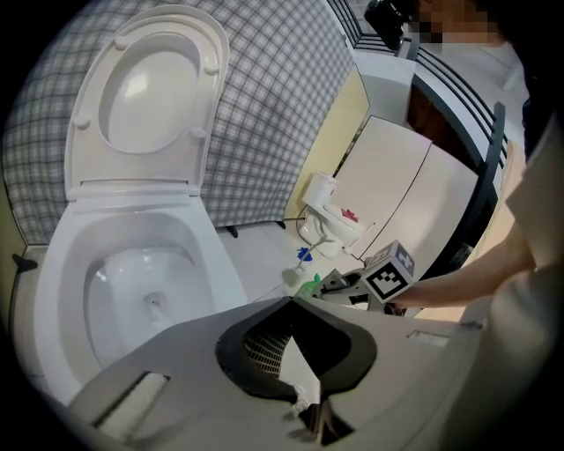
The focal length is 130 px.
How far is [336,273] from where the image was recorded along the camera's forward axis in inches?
11.37

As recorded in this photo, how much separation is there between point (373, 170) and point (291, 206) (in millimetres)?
1094

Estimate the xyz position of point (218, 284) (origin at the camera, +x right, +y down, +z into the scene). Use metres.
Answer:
(-0.101, 0.087, 0.185)

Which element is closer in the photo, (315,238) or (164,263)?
(164,263)

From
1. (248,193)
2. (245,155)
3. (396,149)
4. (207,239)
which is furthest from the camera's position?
(396,149)

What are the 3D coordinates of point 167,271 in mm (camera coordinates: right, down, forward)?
(-334, 126, 300)

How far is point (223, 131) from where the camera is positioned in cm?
52.2

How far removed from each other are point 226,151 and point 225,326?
0.749 m

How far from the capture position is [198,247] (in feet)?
0.744

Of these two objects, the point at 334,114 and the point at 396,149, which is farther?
the point at 396,149

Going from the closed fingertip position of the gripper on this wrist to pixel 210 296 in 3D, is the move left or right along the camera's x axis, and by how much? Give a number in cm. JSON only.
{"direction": "left", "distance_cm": 11.6}

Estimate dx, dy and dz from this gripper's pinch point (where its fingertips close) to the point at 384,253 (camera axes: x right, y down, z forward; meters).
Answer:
(0.169, -0.008, 0.091)

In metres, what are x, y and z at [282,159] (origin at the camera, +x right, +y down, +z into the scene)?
(-0.014, -0.486, 0.889)

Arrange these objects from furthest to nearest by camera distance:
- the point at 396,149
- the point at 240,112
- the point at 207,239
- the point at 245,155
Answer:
1. the point at 396,149
2. the point at 245,155
3. the point at 240,112
4. the point at 207,239

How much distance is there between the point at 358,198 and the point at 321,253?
0.829 metres

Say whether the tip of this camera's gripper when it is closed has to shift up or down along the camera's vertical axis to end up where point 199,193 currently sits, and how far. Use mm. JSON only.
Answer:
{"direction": "up", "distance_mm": 157}

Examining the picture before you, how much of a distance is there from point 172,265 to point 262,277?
1.731 feet

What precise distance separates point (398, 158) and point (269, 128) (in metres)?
1.517

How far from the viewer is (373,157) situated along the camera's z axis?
1327mm

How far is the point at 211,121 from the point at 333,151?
4.222ft

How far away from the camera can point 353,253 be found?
1541 mm

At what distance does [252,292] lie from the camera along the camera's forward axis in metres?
0.650

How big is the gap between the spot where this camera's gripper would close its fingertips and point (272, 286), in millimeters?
700

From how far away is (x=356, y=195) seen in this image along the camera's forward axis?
1.489 meters

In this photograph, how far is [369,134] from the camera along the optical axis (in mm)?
1302

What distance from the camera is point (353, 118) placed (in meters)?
1.083

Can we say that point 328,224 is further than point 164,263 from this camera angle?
Yes
